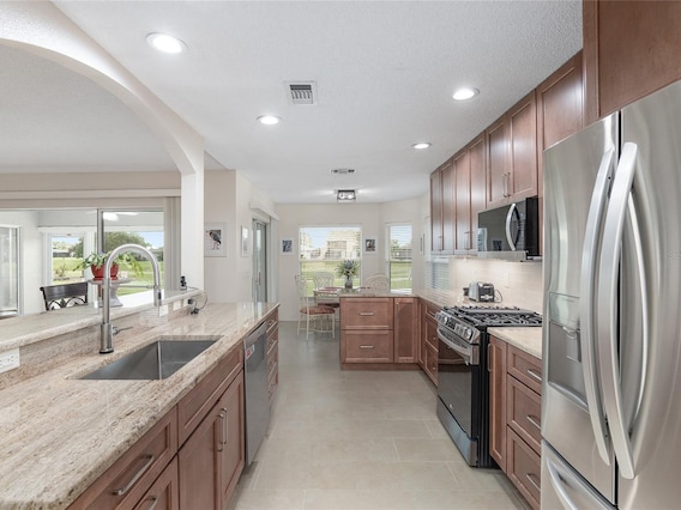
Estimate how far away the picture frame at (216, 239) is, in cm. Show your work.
Endpoints: (215, 222), (215, 257)
True size ≈ 40.1 cm
Size in pixels = 257 - 222 = 35 px
Focal length ≈ 360 px
Distance from the camera = focal length · true size / size in pixels = 360 · 40.1 / 35 = 412.5 cm
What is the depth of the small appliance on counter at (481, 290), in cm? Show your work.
Endpoints: (468, 292), (495, 292)
True size ≈ 25.4 cm
Size in pixels = 495 - 468 = 27 px
Distance from the camera = focal length · true size / size in pixels = 360 · 25.4 / 27 = 338.7 cm
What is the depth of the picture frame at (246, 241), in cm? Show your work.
Endpoints: (245, 226), (244, 256)
True size ≈ 38.9 cm
Size in pixels = √((245 - 244)² + (256 - 226)²) = 30 px
Distance from the camera = focal length · true size / size in pixels = 360 · 38.9 / 30 = 466.8 cm
